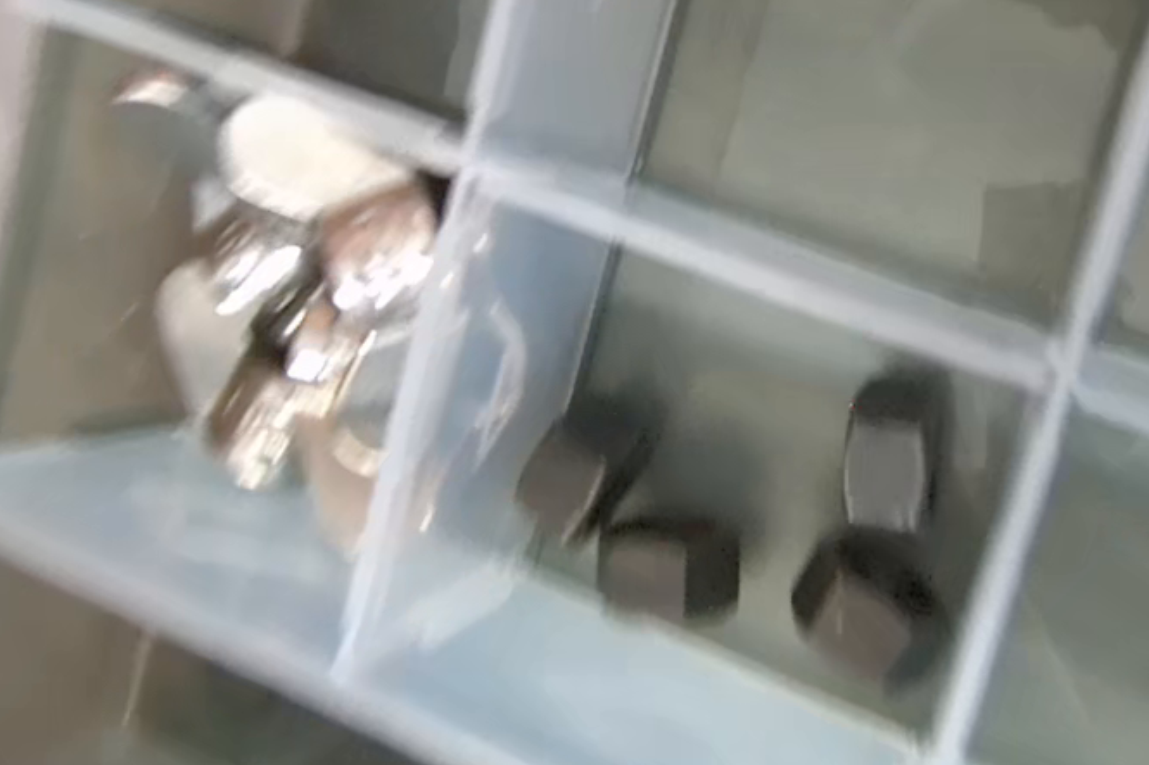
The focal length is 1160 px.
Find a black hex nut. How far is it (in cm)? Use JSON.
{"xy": [586, 463], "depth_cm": 17.5}
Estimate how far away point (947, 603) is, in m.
0.181
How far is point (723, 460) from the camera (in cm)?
19.0
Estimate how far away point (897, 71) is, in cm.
18.1
